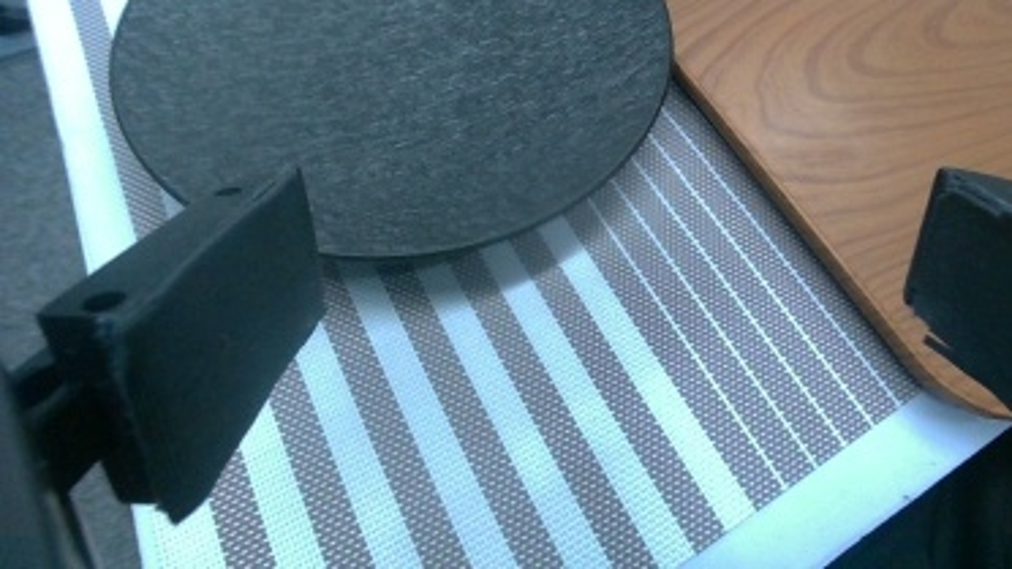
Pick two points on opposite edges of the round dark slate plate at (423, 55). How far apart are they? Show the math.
Actual span ≈ 19.7 cm
Edge pixels: (112, 87), (665, 87)
Apparent span = 665 − 112 = 553 px
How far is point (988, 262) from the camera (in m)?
0.078
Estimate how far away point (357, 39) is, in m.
0.240
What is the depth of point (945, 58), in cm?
26.6
